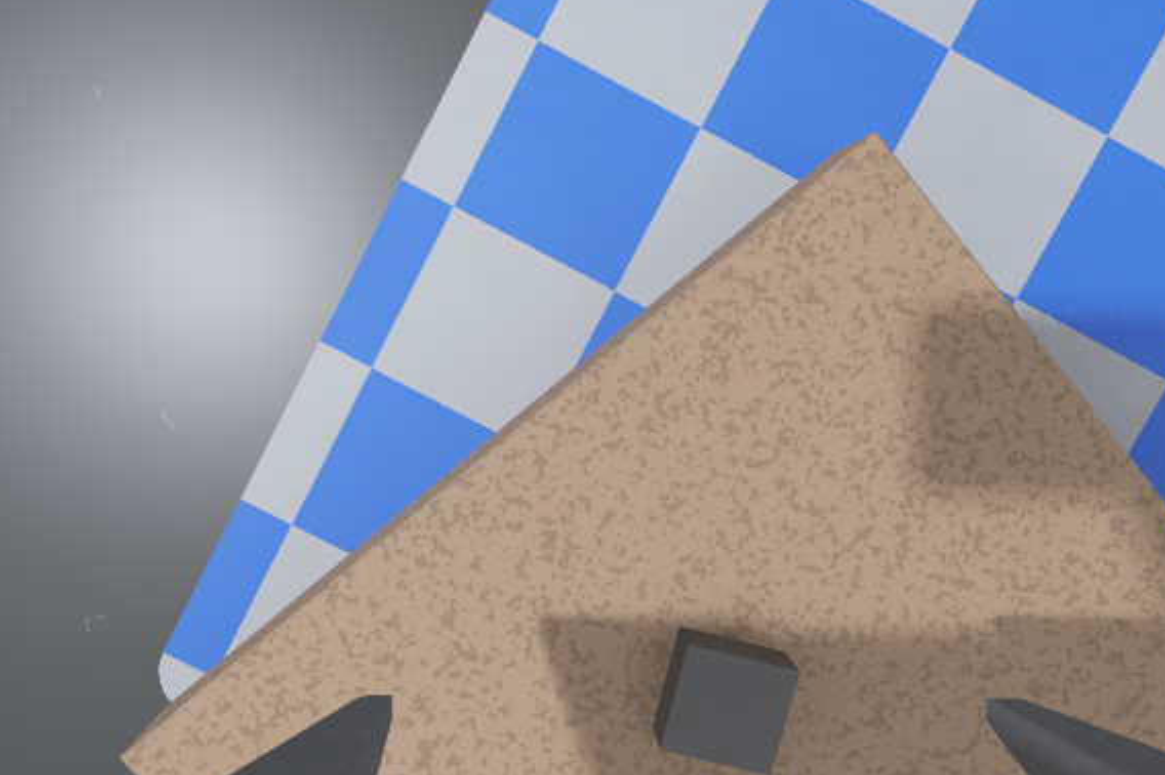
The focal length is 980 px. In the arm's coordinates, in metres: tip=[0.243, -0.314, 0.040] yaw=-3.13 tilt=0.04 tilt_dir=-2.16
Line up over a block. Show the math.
Block: pixel (725, 702)
Spot straight below the gripper: (636, 581)
Offset right in the picture ≈ 0.018 m
Offset up in the picture ≈ -0.022 m
Picture right, in the arm's axes = (cos(yaw), sin(yaw)) = (cos(-3.13), sin(-3.13)) = (-1.000, -0.012)
Picture up, in the arm's axes = (-sin(yaw), cos(yaw)) = (0.012, -1.000)
Move = offset right × picture right + offset up × picture up = 0.018 × (-1.000, -0.012) + (-0.022) × (0.012, -1.000) = (-0.018, 0.022) m
Goal = tip + move = (0.243, -0.314) + (-0.018, 0.022) = (0.225, -0.292) m
Length of the move = √((-0.018)² + 0.022²) = 0.028 m
Lined up already (within 0.02 m)? 0.028 ≥ 0.02, so no
